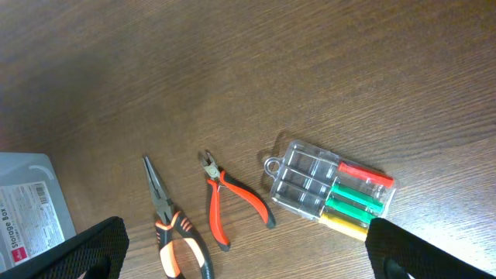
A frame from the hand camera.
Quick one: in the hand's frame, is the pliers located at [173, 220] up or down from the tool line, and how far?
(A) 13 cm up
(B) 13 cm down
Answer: B
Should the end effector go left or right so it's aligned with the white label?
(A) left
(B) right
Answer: A
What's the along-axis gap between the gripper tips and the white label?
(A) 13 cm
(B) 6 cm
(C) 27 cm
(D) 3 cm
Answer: A
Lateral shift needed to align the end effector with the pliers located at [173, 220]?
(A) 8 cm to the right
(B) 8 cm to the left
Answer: B
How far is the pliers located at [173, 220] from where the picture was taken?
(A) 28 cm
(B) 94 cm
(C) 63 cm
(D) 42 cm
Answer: A
